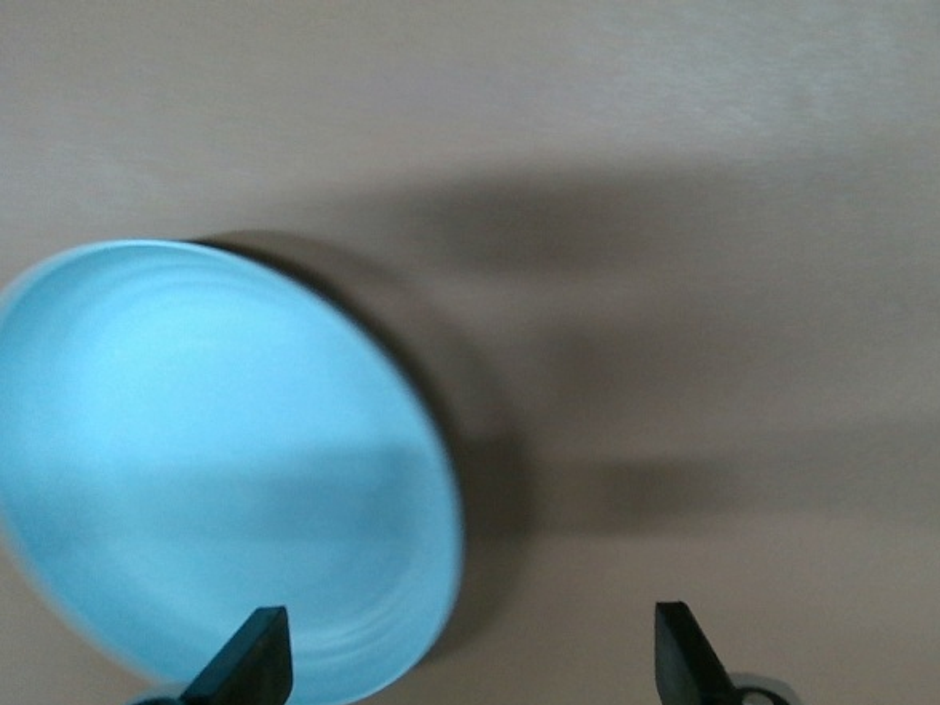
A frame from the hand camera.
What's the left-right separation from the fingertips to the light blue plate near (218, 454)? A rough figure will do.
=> Left: 110 millimeters
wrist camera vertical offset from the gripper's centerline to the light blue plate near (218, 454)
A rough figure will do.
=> Up: 21 millimeters
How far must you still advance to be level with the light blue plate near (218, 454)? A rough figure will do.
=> Around 92 millimeters
